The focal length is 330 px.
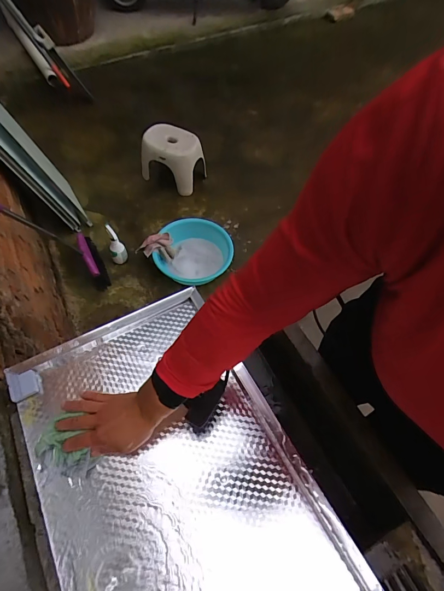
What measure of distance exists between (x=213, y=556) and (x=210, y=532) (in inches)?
1.77

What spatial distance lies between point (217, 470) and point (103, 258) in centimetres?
119.7

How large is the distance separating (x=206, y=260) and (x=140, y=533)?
4.428 ft

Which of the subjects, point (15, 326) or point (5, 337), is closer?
point (5, 337)

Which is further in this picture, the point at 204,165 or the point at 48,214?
the point at 204,165

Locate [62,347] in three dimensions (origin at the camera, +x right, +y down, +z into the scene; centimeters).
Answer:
(-27.9, 9.1, 58.4)

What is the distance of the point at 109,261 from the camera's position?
1662mm

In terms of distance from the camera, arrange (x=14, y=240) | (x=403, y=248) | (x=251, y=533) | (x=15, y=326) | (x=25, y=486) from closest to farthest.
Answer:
1. (x=403, y=248)
2. (x=25, y=486)
3. (x=251, y=533)
4. (x=15, y=326)
5. (x=14, y=240)

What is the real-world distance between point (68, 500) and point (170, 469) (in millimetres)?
318

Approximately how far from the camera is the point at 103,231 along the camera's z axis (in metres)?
1.744

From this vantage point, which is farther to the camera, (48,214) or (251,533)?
(48,214)

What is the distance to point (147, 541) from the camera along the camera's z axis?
466mm

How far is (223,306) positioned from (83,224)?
153.2cm

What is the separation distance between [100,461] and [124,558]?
12.9cm

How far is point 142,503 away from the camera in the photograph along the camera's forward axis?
1.598 feet

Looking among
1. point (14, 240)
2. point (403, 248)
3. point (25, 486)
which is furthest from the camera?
point (14, 240)

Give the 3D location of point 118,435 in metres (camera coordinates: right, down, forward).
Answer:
(-0.148, 0.202, 0.480)

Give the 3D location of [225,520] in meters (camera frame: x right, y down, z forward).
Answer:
(0.006, 0.484, 0.716)

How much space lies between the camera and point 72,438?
1.643ft

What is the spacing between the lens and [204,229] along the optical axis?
5.523 feet

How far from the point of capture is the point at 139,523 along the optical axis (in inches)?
18.71

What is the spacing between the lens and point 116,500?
0.487m

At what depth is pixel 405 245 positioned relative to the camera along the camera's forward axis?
0.665 ft
